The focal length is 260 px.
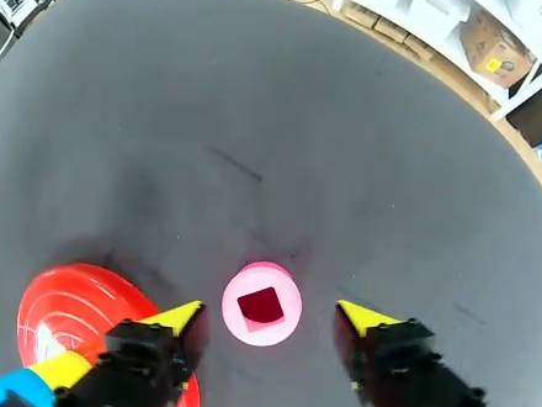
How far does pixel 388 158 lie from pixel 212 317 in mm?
160

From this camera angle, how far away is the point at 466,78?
1012 mm

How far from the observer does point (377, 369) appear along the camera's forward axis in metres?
0.06

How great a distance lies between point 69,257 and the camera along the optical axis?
6.23 inches

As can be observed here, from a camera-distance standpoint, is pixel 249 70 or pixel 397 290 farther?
pixel 249 70

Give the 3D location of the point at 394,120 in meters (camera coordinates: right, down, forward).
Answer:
(0.093, -0.064, 0.176)

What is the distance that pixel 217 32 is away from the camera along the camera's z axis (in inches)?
7.72

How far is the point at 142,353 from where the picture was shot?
66mm

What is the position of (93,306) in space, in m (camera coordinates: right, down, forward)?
(-0.116, 0.065, 0.130)

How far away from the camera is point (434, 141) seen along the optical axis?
0.564ft

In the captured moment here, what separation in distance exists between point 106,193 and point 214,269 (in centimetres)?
10.2

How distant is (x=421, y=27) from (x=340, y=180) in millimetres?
1339

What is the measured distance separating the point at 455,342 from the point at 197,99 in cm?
27.0

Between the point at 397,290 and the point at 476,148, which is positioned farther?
the point at 476,148

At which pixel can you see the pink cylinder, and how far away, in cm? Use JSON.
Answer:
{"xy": [261, 306], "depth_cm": 10.3}

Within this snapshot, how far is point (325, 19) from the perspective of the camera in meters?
0.20

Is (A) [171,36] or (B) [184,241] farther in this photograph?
(A) [171,36]

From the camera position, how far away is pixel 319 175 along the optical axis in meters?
0.17
